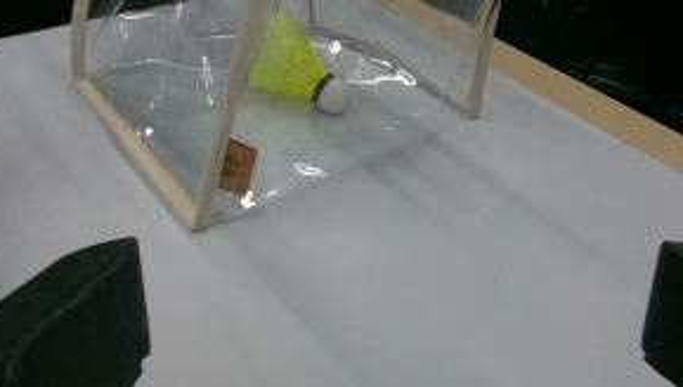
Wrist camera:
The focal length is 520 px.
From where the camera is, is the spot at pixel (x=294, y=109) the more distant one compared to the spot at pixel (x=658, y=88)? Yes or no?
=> No
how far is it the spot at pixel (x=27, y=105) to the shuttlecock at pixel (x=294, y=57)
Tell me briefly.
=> Roughly 201 millimeters.
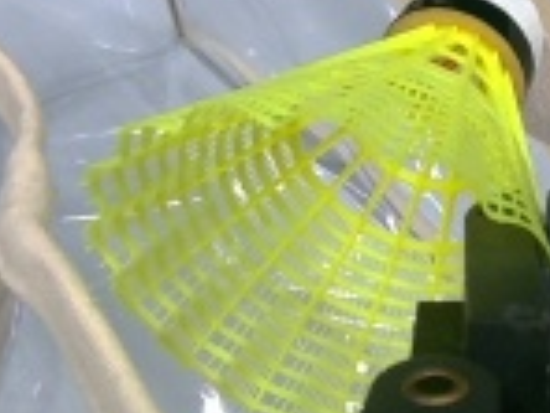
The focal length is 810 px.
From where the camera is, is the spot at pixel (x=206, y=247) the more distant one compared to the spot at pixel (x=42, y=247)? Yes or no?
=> Yes
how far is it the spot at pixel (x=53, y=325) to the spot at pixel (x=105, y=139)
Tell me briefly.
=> Roughly 251 millimeters.
